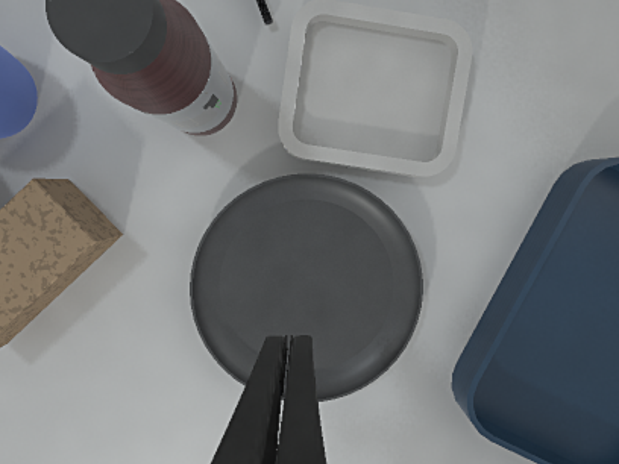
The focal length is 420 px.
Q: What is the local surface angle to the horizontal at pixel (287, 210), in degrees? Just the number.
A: 1
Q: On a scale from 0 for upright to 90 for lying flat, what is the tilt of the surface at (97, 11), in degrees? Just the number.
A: 90
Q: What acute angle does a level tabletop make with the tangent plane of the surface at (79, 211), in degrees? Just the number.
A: 90
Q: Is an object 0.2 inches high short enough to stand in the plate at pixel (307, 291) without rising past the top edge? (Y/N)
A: Y
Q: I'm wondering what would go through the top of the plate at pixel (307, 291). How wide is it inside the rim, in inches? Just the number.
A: 5.1
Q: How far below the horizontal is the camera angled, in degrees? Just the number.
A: 84
